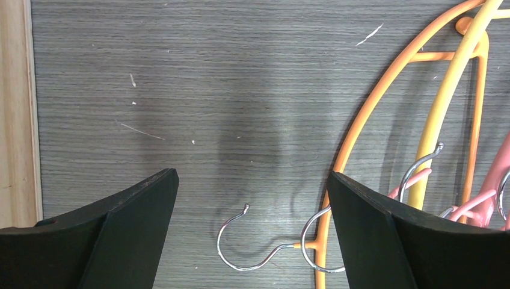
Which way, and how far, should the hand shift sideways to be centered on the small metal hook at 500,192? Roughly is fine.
right by 169 mm

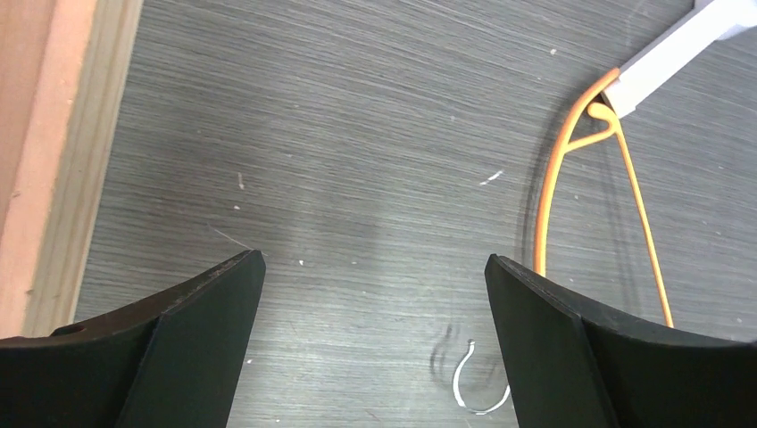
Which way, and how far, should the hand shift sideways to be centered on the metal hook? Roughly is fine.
right by 75 mm

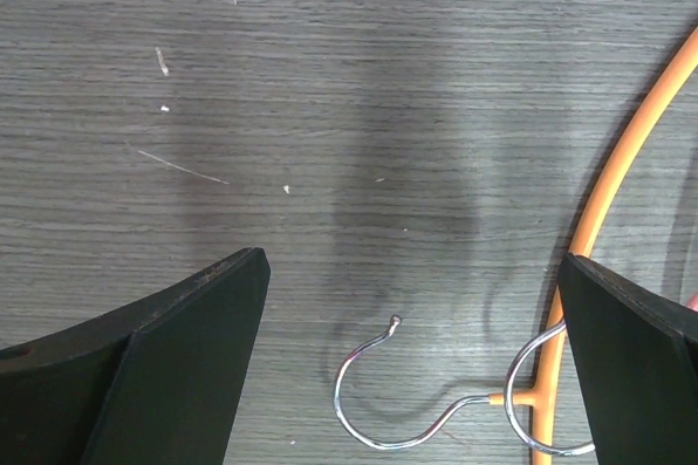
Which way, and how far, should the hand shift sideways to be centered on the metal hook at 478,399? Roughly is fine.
right by 27 mm

